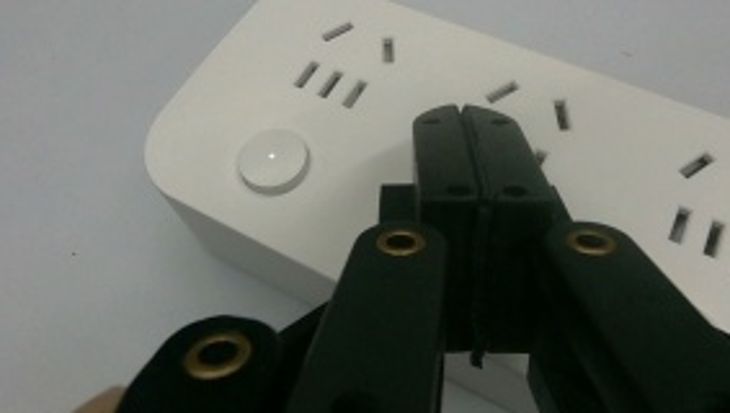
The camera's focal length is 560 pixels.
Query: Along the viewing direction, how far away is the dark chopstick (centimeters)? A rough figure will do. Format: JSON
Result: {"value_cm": null}
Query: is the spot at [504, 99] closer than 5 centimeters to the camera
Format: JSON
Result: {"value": false}
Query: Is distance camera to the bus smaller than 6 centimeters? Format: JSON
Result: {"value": null}
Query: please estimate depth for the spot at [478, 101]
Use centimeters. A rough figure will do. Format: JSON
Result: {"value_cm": 12}
